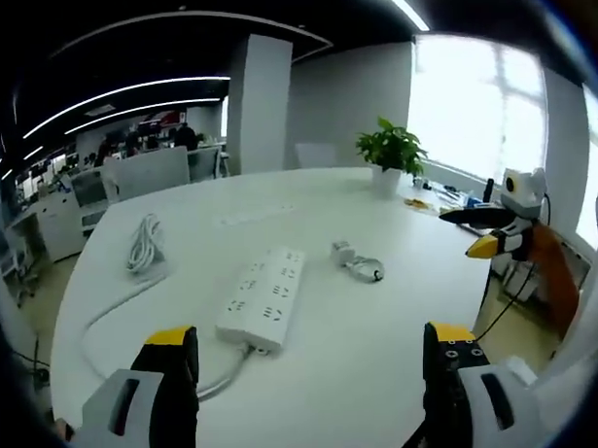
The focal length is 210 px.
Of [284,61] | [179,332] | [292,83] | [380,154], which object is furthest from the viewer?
[292,83]

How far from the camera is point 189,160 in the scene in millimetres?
1447

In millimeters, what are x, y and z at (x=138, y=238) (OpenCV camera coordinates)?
(-364, 29, 362)

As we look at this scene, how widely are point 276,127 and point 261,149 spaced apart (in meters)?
0.37

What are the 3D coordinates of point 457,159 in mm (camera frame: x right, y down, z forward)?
(1647, -695, 1608)

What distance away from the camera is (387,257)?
0.42 m

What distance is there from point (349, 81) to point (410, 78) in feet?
2.90

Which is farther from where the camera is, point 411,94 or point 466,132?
point 411,94

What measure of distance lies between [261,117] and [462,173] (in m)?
2.44

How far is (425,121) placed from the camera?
5.702 ft

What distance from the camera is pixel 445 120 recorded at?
61.04 inches

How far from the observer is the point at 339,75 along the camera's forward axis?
2316 mm

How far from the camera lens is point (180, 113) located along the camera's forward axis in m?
4.17

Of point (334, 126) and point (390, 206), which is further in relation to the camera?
point (334, 126)

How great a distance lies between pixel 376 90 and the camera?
6.585ft

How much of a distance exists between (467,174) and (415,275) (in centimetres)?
193.9

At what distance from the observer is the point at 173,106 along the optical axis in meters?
3.98

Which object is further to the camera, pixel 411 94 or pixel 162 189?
pixel 411 94

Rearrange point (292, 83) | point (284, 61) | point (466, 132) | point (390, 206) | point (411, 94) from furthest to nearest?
point (292, 83) → point (284, 61) → point (411, 94) → point (466, 132) → point (390, 206)

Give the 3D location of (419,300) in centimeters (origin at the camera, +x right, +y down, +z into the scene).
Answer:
(21.1, 13.3, 29.8)

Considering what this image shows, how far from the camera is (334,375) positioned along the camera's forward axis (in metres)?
0.19

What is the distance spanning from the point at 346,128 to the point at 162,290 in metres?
2.78

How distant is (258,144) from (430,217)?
2350 mm
